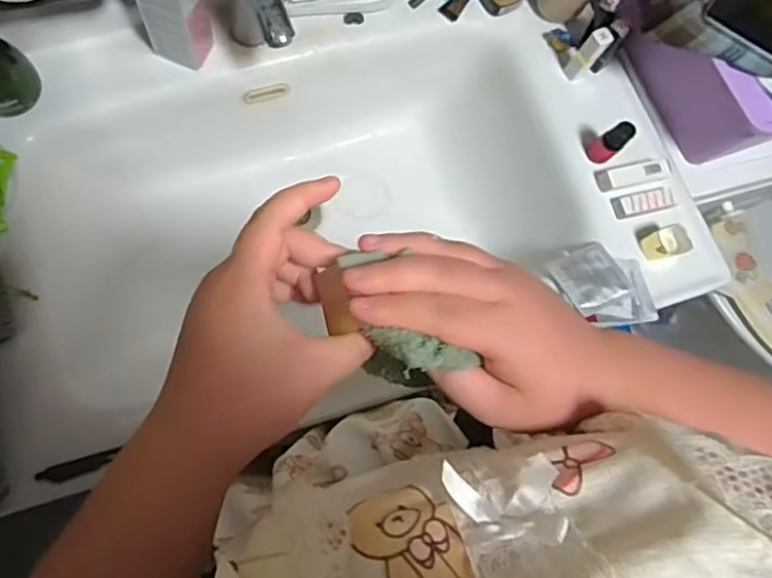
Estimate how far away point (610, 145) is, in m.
0.623
